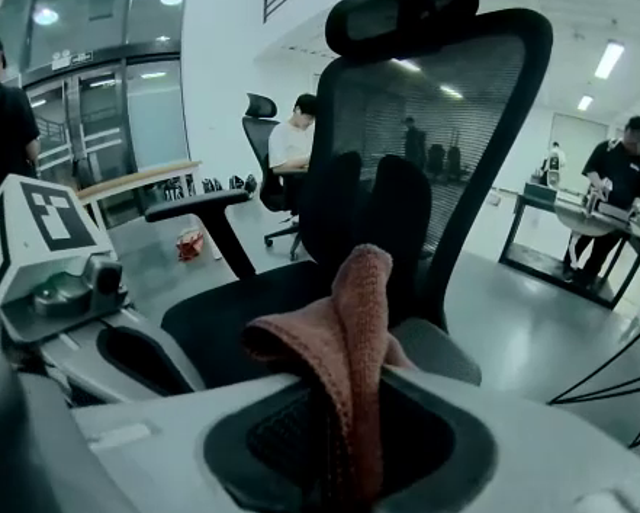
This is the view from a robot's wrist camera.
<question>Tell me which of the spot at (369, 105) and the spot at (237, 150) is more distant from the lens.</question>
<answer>the spot at (237, 150)</answer>
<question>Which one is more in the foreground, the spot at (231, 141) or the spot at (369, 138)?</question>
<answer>the spot at (369, 138)</answer>
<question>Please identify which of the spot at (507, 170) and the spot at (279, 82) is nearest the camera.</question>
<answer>the spot at (279, 82)</answer>
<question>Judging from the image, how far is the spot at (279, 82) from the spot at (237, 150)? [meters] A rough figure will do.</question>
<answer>1.5 m</answer>
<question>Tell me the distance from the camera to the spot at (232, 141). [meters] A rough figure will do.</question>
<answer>3.4 m</answer>
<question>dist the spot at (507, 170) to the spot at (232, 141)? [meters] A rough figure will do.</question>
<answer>6.3 m</answer>
